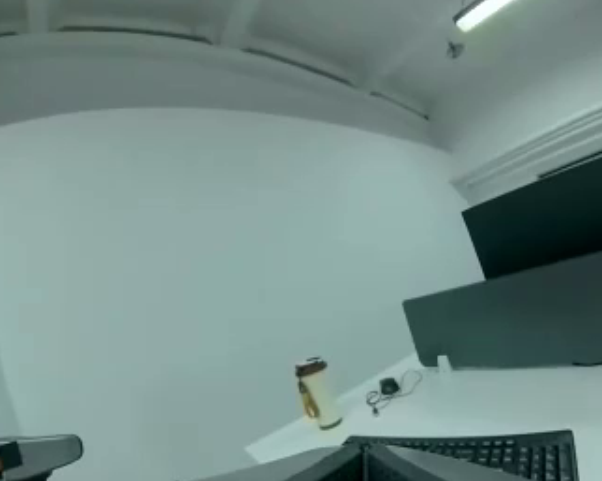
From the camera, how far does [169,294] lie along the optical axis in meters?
1.336

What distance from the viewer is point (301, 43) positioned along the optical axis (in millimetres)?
2702

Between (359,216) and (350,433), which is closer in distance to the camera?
(350,433)

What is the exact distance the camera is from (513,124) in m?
2.661

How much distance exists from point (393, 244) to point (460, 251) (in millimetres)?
1024

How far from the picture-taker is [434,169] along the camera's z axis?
3064 mm

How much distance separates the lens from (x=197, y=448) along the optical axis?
1.074 m

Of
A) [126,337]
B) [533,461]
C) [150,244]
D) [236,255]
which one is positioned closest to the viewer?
[533,461]

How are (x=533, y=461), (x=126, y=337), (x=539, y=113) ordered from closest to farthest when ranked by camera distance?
(x=533, y=461) < (x=126, y=337) < (x=539, y=113)

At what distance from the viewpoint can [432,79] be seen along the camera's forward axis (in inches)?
125.91

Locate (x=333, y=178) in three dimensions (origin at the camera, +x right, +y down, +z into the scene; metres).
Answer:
(0.236, -0.471, 2.176)

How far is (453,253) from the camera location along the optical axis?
2.558 meters

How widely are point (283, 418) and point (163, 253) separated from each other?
1.013 m

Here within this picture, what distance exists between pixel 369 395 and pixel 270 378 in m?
0.729

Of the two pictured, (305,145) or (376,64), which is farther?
(376,64)

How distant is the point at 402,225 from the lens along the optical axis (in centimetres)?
234.5

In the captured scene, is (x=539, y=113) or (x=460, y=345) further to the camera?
(x=539, y=113)

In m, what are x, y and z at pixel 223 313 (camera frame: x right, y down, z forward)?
(-0.396, 0.351, 1.405)

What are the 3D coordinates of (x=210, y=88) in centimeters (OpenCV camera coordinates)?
(-68.3, -110.3, 206.1)

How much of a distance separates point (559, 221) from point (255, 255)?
4.644 feet

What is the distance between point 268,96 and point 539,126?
278.3 centimetres

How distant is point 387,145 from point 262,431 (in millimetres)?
2679

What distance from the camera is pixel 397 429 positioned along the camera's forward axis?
19.71 inches
